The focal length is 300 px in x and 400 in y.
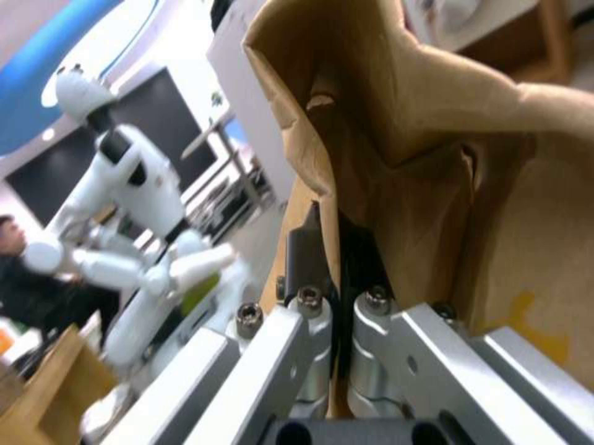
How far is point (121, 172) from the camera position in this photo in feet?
3.522

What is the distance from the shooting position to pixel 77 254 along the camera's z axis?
1.021m

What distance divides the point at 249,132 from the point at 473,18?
1.383m

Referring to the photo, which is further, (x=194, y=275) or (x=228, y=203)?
(x=228, y=203)

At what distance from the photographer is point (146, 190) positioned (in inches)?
46.34

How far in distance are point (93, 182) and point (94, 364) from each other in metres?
0.806

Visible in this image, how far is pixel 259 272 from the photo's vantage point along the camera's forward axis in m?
1.797

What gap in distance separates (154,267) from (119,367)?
1.245 ft

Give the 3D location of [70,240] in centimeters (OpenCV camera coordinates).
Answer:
(-78.9, 4.3, 104.0)

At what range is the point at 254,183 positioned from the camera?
114.83 inches

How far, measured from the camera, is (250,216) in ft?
9.284

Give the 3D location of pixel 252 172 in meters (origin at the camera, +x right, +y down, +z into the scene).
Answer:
(-0.437, -0.382, 2.967)

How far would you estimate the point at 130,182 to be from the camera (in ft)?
3.729

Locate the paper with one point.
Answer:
(396,142)

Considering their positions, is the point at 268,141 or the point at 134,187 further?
the point at 268,141

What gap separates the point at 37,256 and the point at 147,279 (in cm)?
33.1

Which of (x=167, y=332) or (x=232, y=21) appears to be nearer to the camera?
(x=167, y=332)

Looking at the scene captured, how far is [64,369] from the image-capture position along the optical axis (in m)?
1.282
